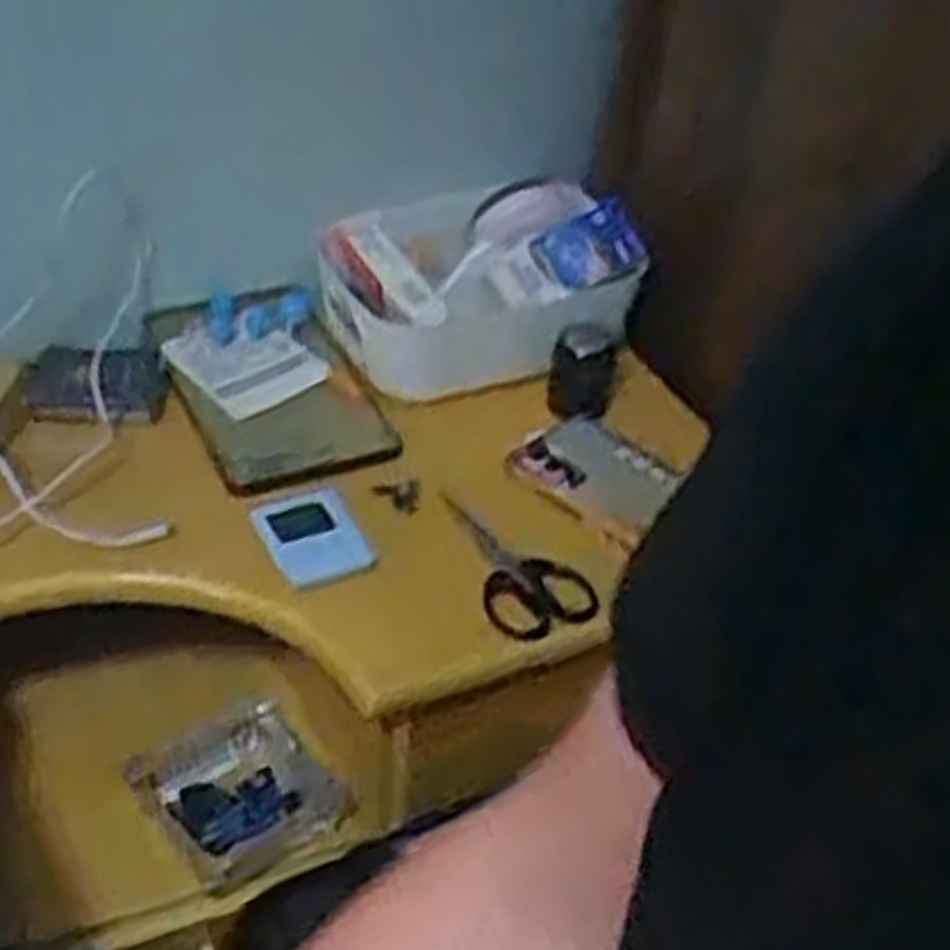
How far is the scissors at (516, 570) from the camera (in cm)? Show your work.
Opposite edges: (446, 504), (599, 597)
Actual span across the view ≈ 10.4 cm
Apparent span = √((599 - 446)² + (597 - 504)²) = 179 px
Focal length ≈ 1480 px
Depth = focal length × actual span / apparent span = 1480 × 10.4 / 179 = 86.0 cm
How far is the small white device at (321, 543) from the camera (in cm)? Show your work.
Opposite edges: (289, 494), (337, 580)
Actual span across the view ≈ 5.7 cm
Apparent span = √((337 - 289)² + (580 - 494)²) = 98 px
Depth = focal length × actual span / apparent span = 1480 × 5.7 / 98 = 86.1 cm
